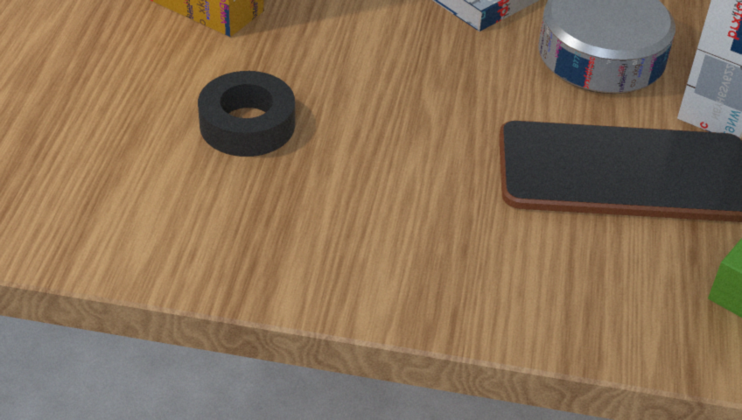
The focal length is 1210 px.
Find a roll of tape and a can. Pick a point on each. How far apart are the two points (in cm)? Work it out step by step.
Roll of tape: pixel (251, 129), depth ≈ 70.9 cm
Can: pixel (606, 43), depth ≈ 75.7 cm
Difference across the image ≈ 22.6 cm
Depth difference = 75.7 - 70.9 = 4.8 cm
Straight-line distance = √(difference across the image² + depth difference²) = √(22.6² + 4.8²) = 23.1 cm
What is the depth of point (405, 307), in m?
0.642
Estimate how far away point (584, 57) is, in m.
0.758
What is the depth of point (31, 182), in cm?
69.7
